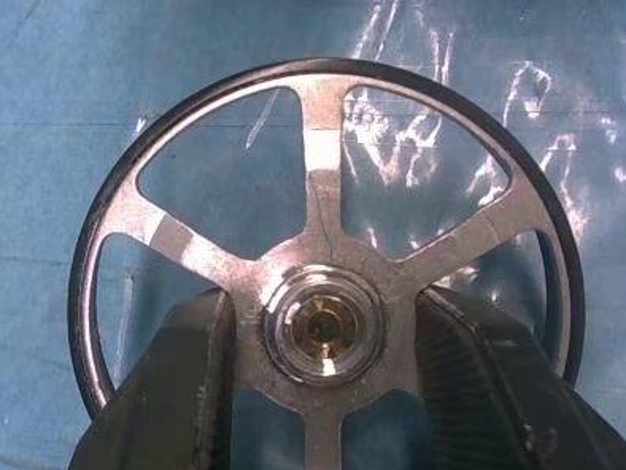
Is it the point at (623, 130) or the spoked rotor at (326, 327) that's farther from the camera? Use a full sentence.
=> Of the two, the point at (623, 130) and the spoked rotor at (326, 327), the farther is the point at (623, 130).
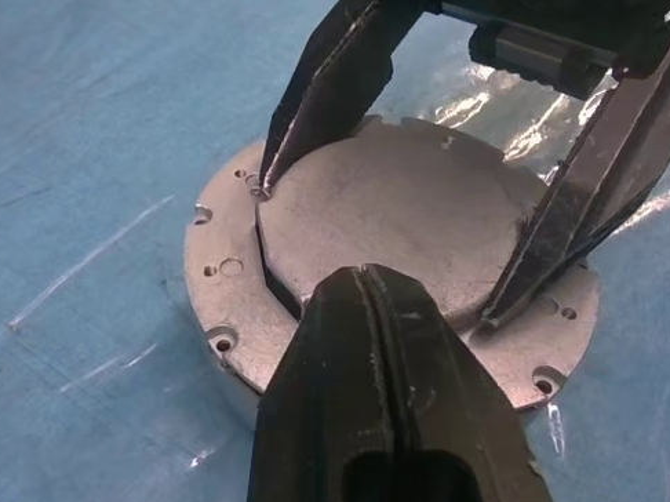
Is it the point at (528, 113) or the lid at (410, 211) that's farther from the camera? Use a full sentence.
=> Of the two, the point at (528, 113) and the lid at (410, 211), the farther is the point at (528, 113).
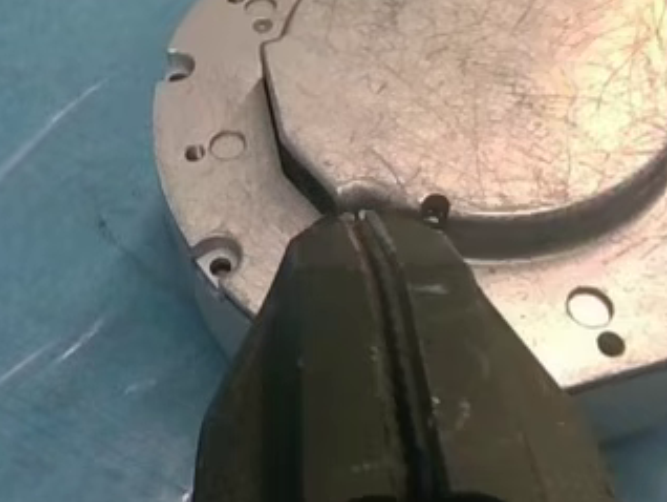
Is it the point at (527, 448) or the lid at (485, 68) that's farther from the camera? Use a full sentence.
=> Of the two, the point at (527, 448) and the lid at (485, 68), the farther is the lid at (485, 68).
